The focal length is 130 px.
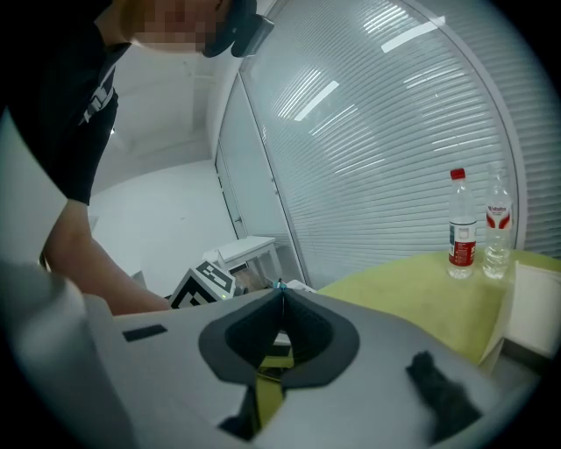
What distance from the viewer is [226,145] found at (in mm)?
1589

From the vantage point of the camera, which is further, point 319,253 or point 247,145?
point 247,145

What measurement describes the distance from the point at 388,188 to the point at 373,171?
3.28 inches

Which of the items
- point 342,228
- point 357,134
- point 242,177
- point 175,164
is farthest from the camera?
point 175,164

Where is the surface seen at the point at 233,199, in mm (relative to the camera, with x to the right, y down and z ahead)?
(-763, -398, 2027)

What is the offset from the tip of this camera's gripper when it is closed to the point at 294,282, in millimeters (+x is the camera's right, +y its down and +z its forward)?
(108, 380, 821)

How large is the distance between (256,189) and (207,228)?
6.035 ft

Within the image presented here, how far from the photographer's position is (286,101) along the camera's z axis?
0.606 meters

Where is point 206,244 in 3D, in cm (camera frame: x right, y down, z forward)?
(-152.7, 40.6, 247.4)

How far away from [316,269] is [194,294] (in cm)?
88.5

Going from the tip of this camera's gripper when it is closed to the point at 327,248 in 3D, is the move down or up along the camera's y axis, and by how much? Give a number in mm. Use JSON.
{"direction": "down", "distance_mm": 91}

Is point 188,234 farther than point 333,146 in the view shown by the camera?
Yes

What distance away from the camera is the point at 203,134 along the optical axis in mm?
2460

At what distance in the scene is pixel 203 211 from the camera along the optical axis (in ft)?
8.112

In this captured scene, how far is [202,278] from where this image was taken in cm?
13.9

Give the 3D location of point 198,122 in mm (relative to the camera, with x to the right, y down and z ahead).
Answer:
(-1874, -2314, 2262)

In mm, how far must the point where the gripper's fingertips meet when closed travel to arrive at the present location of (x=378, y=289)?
309

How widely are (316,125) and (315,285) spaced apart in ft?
3.463

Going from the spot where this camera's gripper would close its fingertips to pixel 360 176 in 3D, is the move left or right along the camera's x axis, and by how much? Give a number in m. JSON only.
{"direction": "right", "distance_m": 0.326}

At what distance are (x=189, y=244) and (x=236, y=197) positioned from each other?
1.475 meters

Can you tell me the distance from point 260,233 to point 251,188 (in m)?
0.512

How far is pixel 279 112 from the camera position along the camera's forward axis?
2.243ft

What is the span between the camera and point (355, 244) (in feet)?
1.929

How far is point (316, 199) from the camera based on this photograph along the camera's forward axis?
70.1 cm

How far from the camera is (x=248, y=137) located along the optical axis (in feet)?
3.471

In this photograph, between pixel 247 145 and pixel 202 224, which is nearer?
pixel 247 145

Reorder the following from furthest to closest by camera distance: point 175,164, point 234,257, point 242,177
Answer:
point 175,164, point 242,177, point 234,257
